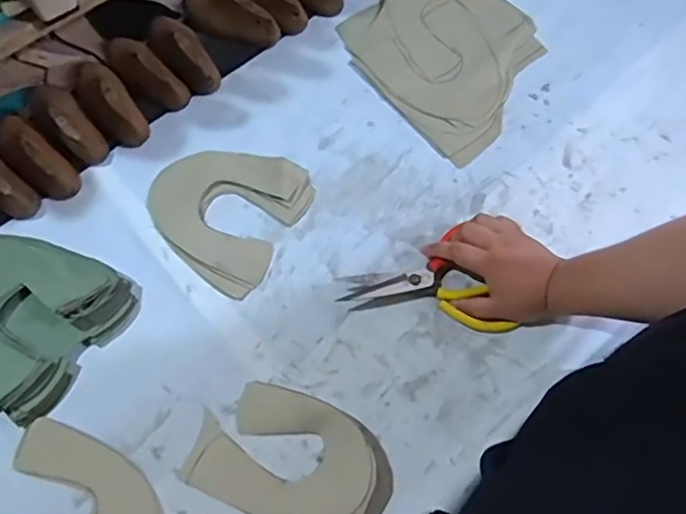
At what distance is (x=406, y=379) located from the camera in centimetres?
64.8

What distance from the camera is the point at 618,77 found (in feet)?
2.50

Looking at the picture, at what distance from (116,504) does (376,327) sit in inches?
12.15

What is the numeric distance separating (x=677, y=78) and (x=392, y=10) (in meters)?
0.38

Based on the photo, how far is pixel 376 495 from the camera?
0.59 m

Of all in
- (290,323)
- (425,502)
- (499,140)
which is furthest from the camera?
(499,140)

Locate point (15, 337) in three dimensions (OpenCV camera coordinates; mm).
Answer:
(-340, 83, 669)

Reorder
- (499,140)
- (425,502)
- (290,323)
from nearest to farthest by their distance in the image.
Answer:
(425,502)
(290,323)
(499,140)

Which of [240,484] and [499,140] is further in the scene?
[499,140]

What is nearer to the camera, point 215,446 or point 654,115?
point 215,446

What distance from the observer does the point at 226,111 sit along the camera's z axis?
0.78m

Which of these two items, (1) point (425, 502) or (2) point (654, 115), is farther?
(2) point (654, 115)

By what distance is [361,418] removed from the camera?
24.96 inches

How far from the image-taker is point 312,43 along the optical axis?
2.709 feet

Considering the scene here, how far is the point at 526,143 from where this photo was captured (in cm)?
74.4

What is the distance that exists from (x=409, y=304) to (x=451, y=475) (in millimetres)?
180

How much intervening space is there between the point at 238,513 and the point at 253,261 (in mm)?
262

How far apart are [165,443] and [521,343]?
0.38 meters

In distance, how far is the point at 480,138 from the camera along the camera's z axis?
2.447 feet

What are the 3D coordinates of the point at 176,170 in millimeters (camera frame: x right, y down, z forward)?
(-197, -103, 747)

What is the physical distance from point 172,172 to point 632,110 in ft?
1.85

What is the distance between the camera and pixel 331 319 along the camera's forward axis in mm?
669

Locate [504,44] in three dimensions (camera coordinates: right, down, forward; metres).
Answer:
(0.211, -0.277, 0.792)
